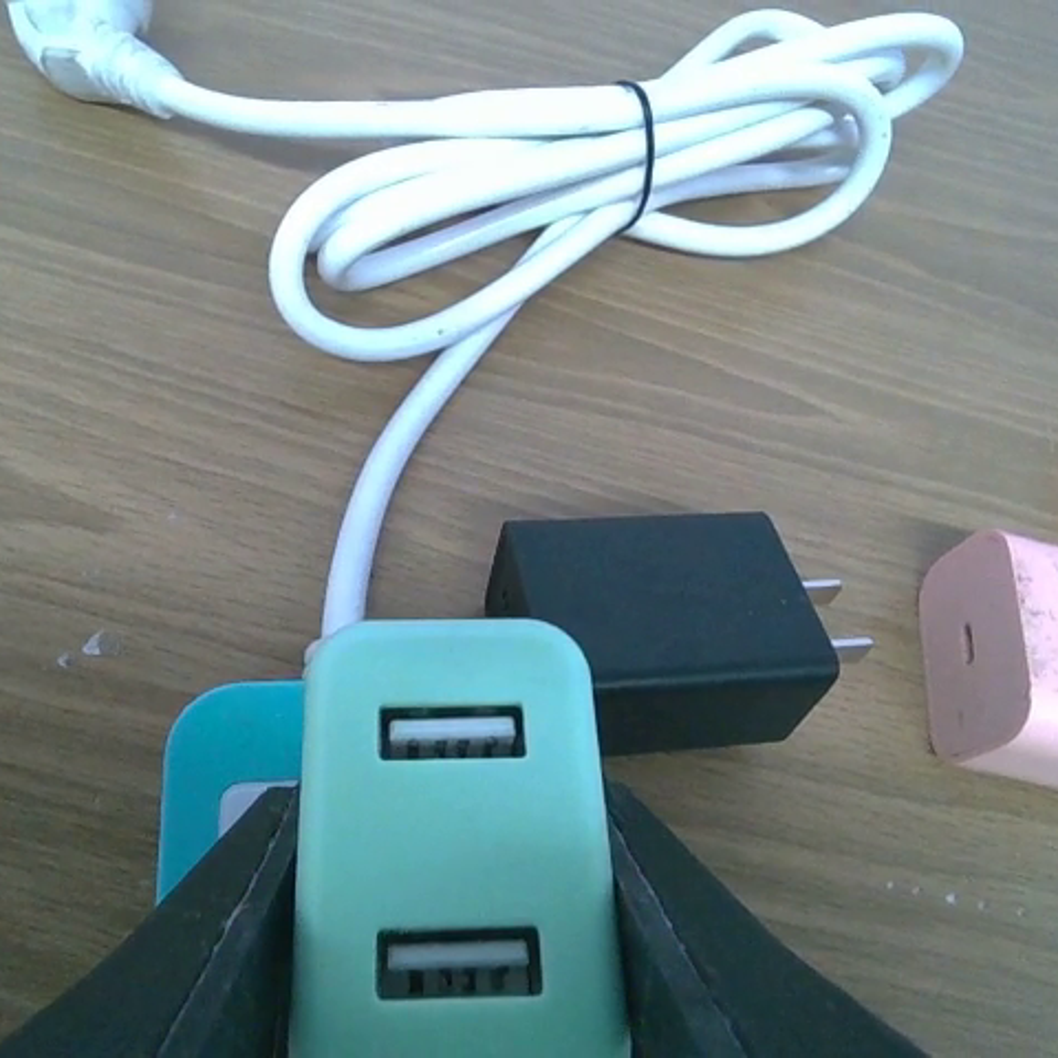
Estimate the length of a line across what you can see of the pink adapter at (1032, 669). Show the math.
Actual size: about 4.3 cm
Edge pixels: (1032, 541), (1032, 783)
Size in pixels = 783 - 541 = 242 px
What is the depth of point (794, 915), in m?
0.143
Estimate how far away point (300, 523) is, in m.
0.168
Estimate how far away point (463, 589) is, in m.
0.165
